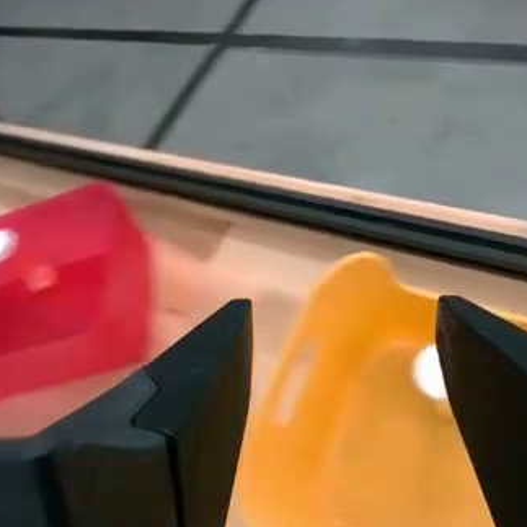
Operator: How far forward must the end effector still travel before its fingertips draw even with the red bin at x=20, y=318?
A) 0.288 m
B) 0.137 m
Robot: A
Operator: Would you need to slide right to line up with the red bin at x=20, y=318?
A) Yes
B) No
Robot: B
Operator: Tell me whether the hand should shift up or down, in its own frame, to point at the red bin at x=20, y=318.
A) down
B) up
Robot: A
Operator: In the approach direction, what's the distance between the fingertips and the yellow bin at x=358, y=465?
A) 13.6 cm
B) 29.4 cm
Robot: A
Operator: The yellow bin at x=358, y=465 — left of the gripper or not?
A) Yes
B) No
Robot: B
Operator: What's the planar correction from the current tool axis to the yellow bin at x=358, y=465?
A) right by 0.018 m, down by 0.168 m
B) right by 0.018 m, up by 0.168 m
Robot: A
